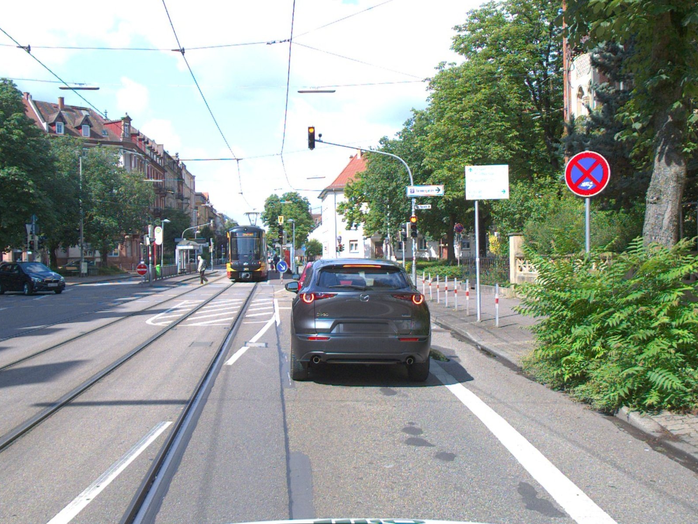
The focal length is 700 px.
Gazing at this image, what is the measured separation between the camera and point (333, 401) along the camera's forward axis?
786cm

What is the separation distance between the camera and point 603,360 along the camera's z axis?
27.1ft

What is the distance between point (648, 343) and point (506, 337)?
645cm

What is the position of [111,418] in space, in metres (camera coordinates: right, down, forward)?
(-2.30, 1.44, 6.78)

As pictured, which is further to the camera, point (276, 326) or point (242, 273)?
point (242, 273)

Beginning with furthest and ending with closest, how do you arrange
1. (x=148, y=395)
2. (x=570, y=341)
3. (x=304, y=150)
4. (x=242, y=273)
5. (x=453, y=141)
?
1. (x=242, y=273)
2. (x=453, y=141)
3. (x=304, y=150)
4. (x=570, y=341)
5. (x=148, y=395)

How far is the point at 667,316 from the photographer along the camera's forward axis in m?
7.39

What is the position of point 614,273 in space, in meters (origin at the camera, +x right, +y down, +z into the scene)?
(3.07, 0.13, 8.23)

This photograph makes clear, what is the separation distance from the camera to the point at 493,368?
34.7 feet

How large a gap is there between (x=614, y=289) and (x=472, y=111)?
30.1 m

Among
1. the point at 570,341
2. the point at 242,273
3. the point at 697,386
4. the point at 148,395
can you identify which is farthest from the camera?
the point at 242,273

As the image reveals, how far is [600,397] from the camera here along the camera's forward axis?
25.1 feet

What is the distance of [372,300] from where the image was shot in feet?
27.7

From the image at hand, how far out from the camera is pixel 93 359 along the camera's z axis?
10880 mm

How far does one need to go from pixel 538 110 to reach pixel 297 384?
30361 millimetres

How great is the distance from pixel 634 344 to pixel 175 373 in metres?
5.73

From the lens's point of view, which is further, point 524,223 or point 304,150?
point 304,150

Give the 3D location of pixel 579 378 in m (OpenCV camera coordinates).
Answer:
(2.78, 1.33, 8.54)

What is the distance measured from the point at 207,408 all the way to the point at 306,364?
6.07 feet

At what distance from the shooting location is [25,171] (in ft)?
154

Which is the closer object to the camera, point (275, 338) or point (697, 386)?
point (697, 386)

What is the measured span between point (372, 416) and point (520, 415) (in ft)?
5.20

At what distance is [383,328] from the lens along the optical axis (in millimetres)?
8638
